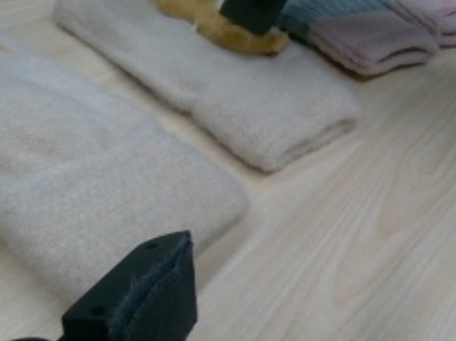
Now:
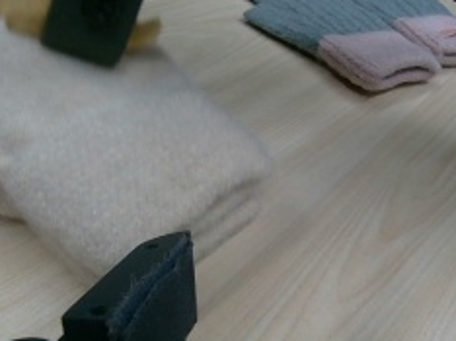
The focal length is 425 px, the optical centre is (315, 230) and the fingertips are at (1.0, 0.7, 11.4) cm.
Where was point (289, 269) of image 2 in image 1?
[282, 271]
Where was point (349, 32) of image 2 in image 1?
[342, 13]
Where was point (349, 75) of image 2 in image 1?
[342, 59]
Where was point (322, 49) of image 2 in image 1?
[313, 33]
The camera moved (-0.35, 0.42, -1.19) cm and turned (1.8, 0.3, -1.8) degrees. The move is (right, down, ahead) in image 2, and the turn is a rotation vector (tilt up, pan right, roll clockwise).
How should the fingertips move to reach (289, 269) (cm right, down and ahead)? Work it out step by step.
Match in image 1: (282, 271)
Lens distortion: small
Without the rotation = (282, 271) rotated by (-1.8, -0.3, 1.8) degrees = (278, 283)
Parallax in y = 283 - 269 = 14 px
Pixels from centre = 283 - 230 = 53 px
Depth = (focal length · move down - pixels from centre · move ahead) / parallax = (425 · 0.42 - 53 · (-1.19)) / 14 = (178.5 - (-63.07)) / 14 = 241.57 / 14 = 17.3 cm
Right of the camera = (x - centre x) · depth / focal length = (289 - 315) · 17.3 / 425 = -1.1 cm
Down from the camera = (y - centre y) · depth / focal length = (269 - 230) · 17.3 / 425 = 1.6 cm
Offset = (right, down, depth) - fingertips = (-1.1, 1.6, 17.3) - (1.0, 0.7, 11.4) = (-2.1, 0.9, 5.9) cm
If I closed now, would that point be between the fingertips? no
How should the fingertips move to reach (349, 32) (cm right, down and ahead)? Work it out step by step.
Match in image 1: (342, 13)
Lens distortion: small
Without the rotation = (342, 13) rotated by (-1.8, -0.3, 1.8) degrees = (346, 31)
Parallax in x = 346 - 349 = -3 px, too small to triangulate
Depth ≈ 29.9 cm
Right of the camera ≈ 2.4 cm
Down from the camera ≈ -14.1 cm
Offset = (right, down, depth) - fingertips = (2.4, -14.1, 29.9) - (1.0, 0.7, 11.4) = (1.4, -14.8, 18.5) cm
If I closed now, would that point be between the fingertips? no
